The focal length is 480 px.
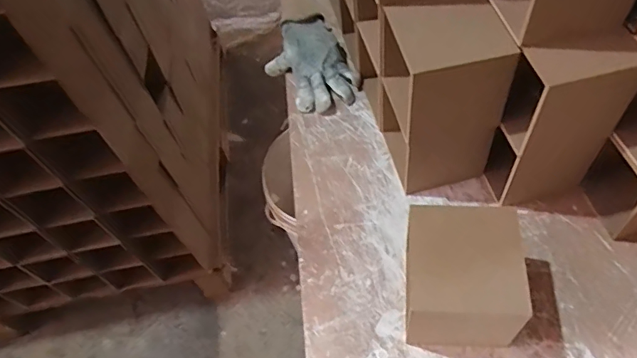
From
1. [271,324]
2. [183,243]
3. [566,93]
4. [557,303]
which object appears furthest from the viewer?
[271,324]

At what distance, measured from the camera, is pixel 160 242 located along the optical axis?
1101 mm

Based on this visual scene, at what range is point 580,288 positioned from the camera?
1.734 feet

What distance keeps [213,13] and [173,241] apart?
1.18 metres

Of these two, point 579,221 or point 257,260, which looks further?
point 257,260

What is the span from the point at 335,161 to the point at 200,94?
76.7 centimetres

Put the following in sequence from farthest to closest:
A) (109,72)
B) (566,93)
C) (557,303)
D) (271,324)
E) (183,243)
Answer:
(271,324) → (183,243) → (109,72) → (557,303) → (566,93)

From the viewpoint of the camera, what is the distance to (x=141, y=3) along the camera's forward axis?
3.396 feet

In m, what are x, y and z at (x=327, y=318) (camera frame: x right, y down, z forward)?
(0.011, 0.156, 0.547)

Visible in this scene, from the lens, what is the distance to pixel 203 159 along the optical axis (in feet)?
4.27

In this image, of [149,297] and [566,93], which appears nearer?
[566,93]

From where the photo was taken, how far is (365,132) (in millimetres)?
686

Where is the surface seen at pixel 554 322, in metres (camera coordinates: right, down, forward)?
(0.259, 0.157, 0.513)

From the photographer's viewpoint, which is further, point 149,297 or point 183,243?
point 149,297

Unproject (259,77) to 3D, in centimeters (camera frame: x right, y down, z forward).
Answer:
(-21.0, -36.6, 177.3)

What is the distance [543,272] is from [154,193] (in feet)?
2.44

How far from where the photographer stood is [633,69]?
42.2 cm

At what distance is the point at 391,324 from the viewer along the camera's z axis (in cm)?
53.4

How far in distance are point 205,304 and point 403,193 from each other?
899 millimetres

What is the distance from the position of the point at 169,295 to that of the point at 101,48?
0.72m

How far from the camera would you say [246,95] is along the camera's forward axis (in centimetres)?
178.4

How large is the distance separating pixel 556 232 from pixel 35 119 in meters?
0.76

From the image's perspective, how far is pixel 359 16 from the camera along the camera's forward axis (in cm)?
63.6
